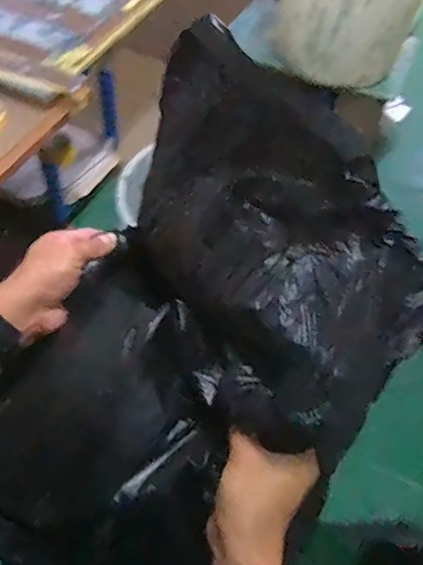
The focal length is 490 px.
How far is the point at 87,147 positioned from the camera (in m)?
1.948

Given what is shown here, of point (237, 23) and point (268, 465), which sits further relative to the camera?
point (237, 23)

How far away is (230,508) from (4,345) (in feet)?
0.764

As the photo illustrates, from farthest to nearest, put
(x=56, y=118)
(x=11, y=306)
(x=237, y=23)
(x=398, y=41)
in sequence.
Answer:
(x=237, y=23), (x=398, y=41), (x=56, y=118), (x=11, y=306)

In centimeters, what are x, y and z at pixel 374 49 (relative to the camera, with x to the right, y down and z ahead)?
(50.2, -71.8, 143.7)

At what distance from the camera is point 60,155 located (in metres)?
1.636

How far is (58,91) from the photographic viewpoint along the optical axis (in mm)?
1142

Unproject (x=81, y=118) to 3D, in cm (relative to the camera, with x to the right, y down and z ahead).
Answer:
(-49.3, -62.5, 181.5)

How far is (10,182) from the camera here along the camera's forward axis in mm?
1546

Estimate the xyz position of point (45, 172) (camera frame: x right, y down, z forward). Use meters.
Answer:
(-0.562, -0.373, 1.642)

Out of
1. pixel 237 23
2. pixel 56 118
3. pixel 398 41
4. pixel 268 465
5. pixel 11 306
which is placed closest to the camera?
pixel 268 465

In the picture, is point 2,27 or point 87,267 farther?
point 2,27

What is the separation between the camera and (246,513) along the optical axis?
365mm

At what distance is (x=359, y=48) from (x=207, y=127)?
4.140ft

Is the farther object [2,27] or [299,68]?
[299,68]

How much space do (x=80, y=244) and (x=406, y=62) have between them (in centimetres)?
153.8

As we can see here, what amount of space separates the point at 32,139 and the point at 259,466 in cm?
93.3

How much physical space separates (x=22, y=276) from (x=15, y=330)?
0.048 m

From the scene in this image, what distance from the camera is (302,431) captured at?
0.395 metres

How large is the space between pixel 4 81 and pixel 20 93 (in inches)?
2.14

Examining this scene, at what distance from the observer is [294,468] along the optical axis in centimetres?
38.6

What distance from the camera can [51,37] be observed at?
121.6 cm

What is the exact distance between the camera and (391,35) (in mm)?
1394
